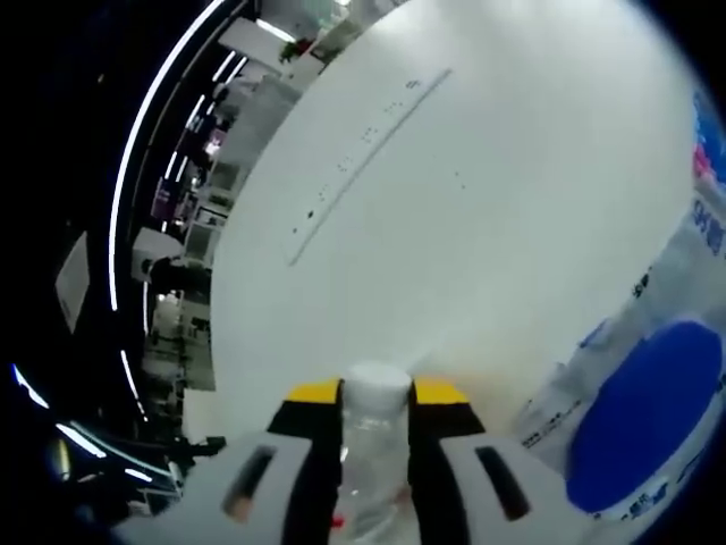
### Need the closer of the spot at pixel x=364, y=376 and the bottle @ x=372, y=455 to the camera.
Should be the spot at pixel x=364, y=376.

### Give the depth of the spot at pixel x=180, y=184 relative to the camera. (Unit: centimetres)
228.8 cm or so.

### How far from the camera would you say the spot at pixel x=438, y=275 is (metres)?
It's 0.142 m away.

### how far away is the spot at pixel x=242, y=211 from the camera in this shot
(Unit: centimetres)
57.5 cm or so.

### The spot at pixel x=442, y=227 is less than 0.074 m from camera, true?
no

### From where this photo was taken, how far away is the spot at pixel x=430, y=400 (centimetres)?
Depth: 8.4 cm.

